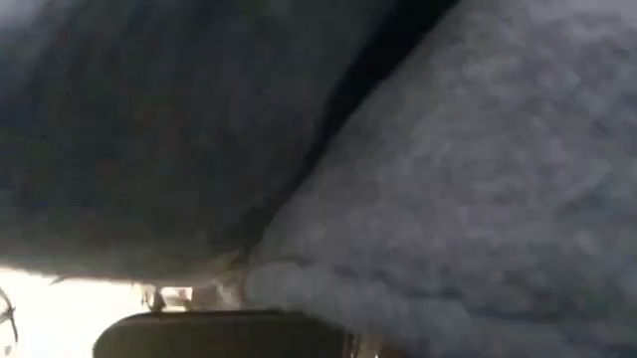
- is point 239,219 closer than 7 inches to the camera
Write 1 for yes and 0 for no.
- 1
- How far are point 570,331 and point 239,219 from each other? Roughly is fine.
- Going straight from point 570,331 to point 239,219 covers 4 inches.
